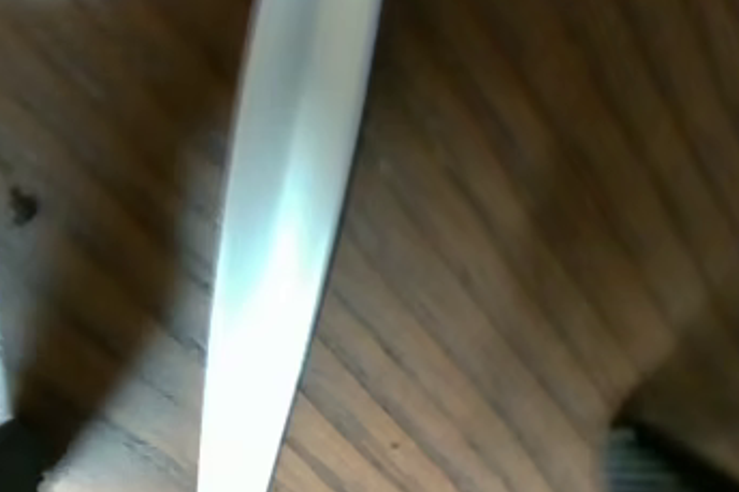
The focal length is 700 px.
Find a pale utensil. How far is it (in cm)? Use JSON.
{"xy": [308, 48], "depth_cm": 6.7}
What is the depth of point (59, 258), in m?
0.080
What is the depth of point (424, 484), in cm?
10.1
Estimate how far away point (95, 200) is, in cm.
7.6
